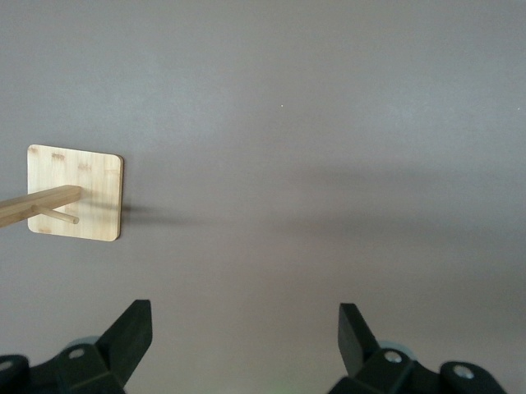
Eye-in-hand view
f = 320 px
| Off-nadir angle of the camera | 10 degrees |
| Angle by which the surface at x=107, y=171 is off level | 1 degree |
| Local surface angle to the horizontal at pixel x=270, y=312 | 0 degrees |
